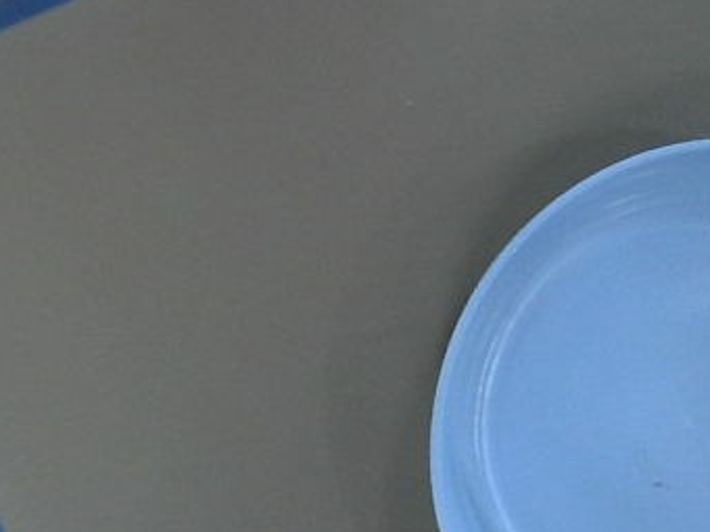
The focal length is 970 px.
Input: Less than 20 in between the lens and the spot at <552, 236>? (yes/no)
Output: Yes
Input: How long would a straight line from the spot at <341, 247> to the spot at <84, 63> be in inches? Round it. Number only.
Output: 4
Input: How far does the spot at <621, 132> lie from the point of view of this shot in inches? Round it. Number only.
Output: 12
